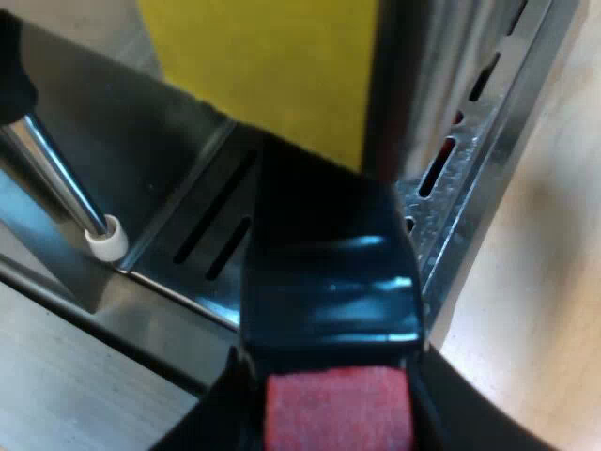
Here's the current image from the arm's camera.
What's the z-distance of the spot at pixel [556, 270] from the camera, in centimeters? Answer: 30 cm
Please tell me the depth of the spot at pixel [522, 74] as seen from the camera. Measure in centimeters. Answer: 29 cm
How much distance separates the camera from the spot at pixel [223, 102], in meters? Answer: 0.06 m
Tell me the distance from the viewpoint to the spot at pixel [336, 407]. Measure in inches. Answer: 3 in
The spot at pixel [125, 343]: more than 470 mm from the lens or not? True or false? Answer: False
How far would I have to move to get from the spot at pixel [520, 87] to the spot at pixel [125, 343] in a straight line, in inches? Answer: 9 in
